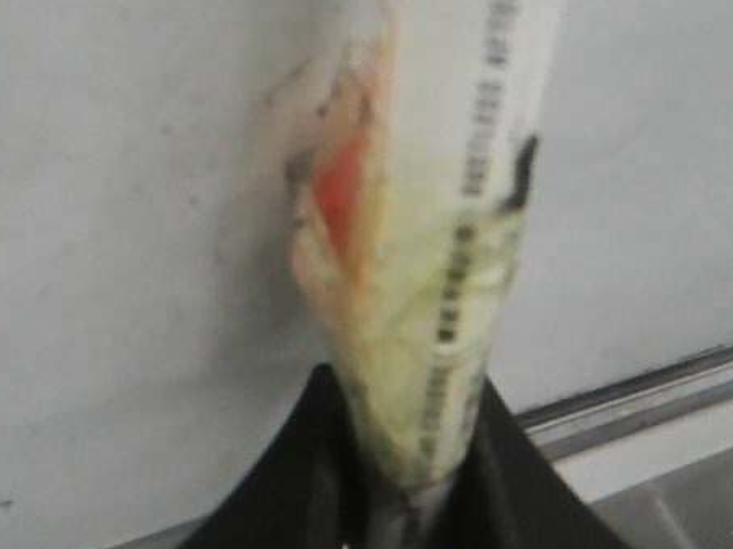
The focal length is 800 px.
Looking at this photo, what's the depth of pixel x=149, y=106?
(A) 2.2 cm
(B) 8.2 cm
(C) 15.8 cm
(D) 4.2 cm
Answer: (B)
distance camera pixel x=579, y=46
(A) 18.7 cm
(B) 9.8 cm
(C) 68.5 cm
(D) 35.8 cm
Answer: (B)
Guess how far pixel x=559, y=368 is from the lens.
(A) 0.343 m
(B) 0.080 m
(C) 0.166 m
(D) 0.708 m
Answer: (C)
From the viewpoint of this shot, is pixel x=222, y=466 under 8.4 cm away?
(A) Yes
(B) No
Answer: (B)
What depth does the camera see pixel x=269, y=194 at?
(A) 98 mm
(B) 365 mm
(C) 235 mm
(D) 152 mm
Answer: (A)
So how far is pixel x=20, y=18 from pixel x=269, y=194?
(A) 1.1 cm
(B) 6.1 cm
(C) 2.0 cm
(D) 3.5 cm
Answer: (D)
